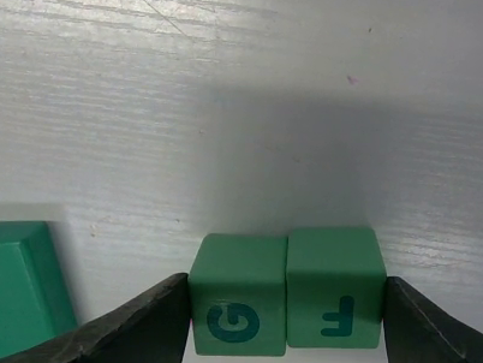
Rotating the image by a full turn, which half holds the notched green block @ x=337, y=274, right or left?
Right
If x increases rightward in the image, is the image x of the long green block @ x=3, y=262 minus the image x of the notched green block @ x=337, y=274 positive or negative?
Negative
